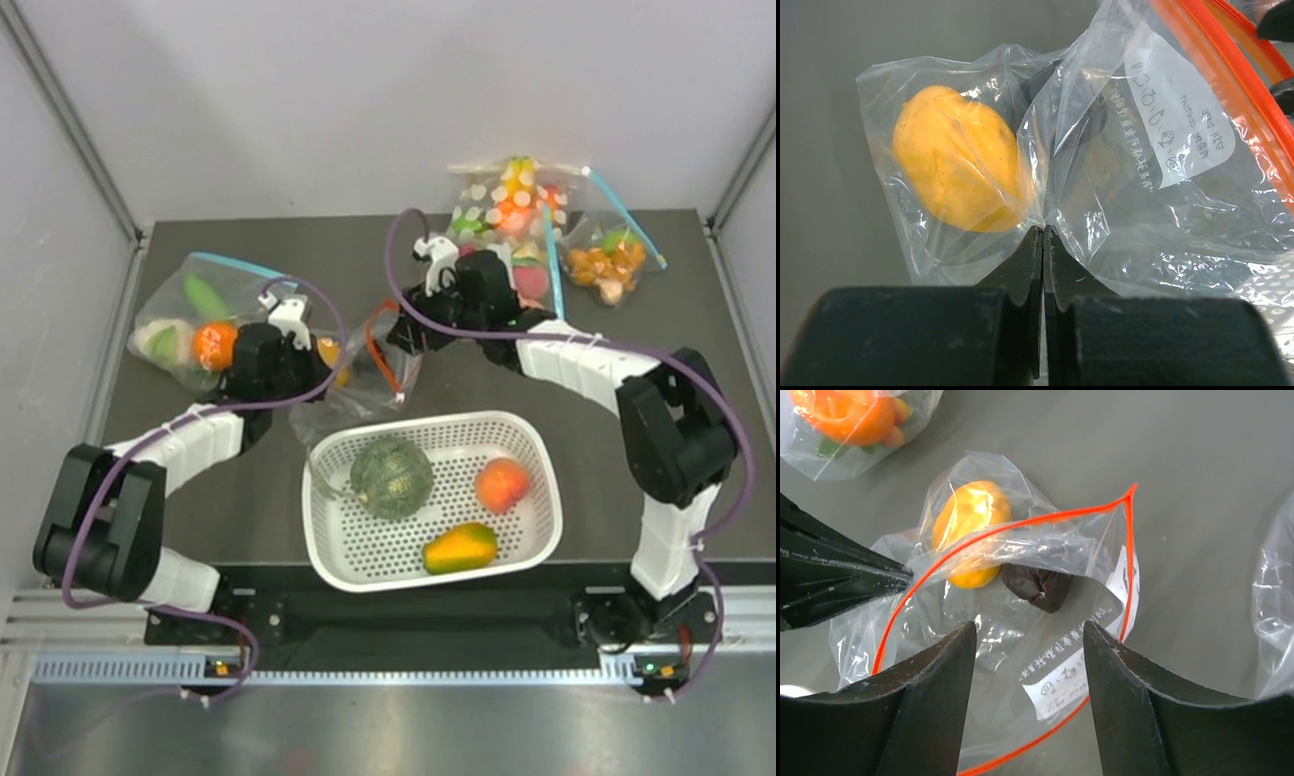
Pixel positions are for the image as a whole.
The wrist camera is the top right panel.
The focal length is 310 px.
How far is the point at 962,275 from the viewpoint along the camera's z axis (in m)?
0.20

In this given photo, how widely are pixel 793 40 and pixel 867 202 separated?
0.11 meters

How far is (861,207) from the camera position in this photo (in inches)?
7.64

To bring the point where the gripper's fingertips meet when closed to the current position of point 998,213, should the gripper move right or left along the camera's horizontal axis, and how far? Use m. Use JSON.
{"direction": "left", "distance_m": 0.023}

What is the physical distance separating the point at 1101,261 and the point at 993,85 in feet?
0.47

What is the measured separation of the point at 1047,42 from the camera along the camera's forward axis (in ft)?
0.80

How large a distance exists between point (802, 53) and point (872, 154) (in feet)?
0.24

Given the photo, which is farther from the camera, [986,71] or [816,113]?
[986,71]

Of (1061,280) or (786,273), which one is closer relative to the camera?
(1061,280)

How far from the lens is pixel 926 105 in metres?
0.16

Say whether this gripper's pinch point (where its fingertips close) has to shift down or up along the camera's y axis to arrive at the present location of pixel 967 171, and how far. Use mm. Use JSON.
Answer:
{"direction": "up", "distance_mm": 30}

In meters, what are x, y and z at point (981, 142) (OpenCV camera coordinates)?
(-0.030, -0.026, 0.159)

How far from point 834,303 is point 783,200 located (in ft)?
0.65

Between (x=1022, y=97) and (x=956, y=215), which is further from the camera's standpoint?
(x=1022, y=97)

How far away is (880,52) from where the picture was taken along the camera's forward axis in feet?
0.68

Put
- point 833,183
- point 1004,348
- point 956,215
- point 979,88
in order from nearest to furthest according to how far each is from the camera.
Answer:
point 1004,348, point 956,215, point 833,183, point 979,88

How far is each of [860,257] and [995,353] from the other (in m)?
0.19

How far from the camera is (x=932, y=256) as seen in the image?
0.20 m

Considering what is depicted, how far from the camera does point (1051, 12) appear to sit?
248mm

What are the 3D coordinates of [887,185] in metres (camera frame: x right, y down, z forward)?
(-0.098, -0.005, 0.199)

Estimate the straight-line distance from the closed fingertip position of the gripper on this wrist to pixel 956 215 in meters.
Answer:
0.05

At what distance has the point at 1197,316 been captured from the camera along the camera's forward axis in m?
0.03

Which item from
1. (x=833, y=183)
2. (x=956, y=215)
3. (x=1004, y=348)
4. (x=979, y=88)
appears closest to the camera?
(x=1004, y=348)

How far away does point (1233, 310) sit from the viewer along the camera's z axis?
3.2 cm

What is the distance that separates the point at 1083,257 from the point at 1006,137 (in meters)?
0.10

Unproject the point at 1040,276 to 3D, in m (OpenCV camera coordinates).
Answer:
(0.000, 0.024, 0.090)

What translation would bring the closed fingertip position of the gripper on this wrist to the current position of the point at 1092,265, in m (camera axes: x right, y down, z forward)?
(0.035, 0.030, 0.067)
